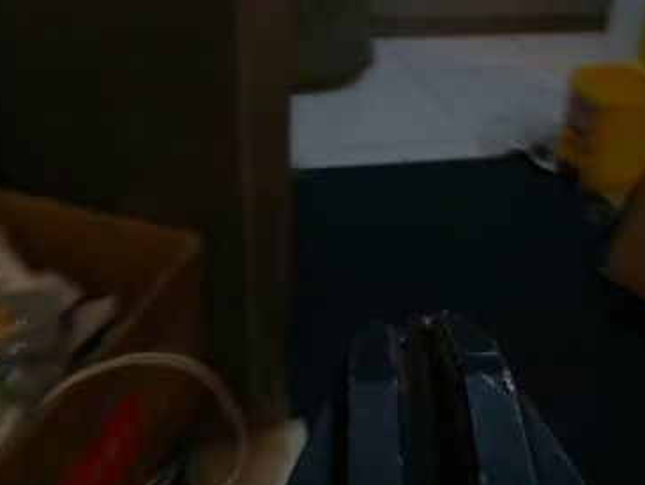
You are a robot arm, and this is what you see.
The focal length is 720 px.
Work out how far the spot at (251,326) is from the camera's viewpoint.
94.5 cm
Is the spot at (253,324) more than 53 cm from where the picture was taken? True or false?
True
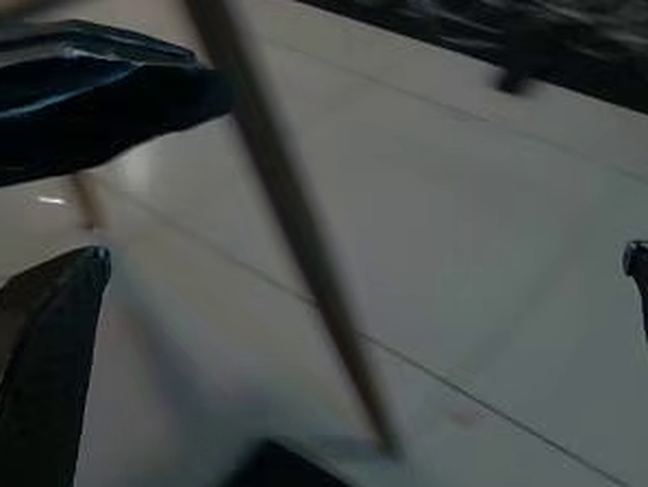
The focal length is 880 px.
Work out how far the spot at (122,142) is from the camera's viewpoint.
20.0 cm
Is the spot at (11,448) more than 5 cm from where the picture was taken? True or false?
True
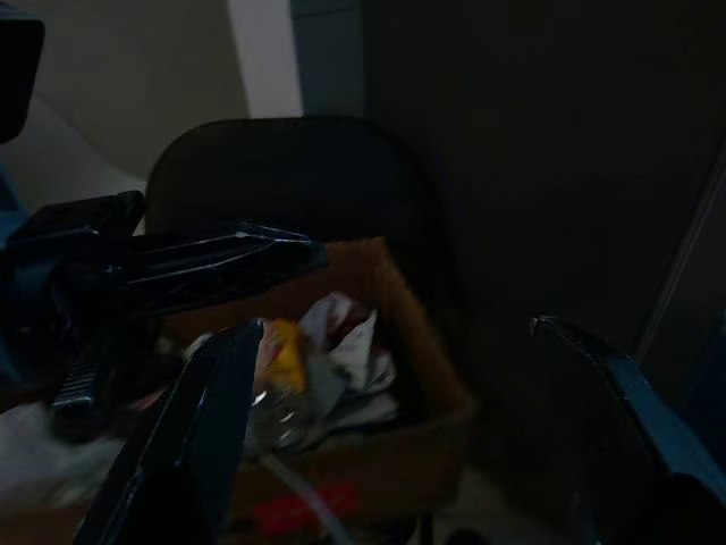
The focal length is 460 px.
Work out how far the spot at (355,360) is from the camera's viewpoint.
46.2 cm
Is the spot at (235,413) more than 14 cm from where the picture was taken? True or false?
False
